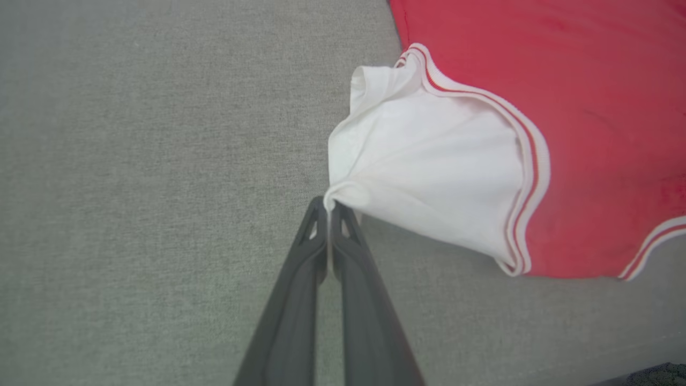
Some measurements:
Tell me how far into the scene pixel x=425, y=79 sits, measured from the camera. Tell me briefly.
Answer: Roughly 18 cm.
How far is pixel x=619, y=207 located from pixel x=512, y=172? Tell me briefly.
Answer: ~8 cm
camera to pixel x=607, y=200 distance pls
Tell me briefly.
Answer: 16 cm from the camera.
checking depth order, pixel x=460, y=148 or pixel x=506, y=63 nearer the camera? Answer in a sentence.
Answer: It looks like pixel x=460, y=148 is nearer.
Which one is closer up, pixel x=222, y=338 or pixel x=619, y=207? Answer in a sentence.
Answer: Pixel x=222, y=338 is nearer the lens.
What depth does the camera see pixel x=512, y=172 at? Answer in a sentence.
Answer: I'd say 15 cm.
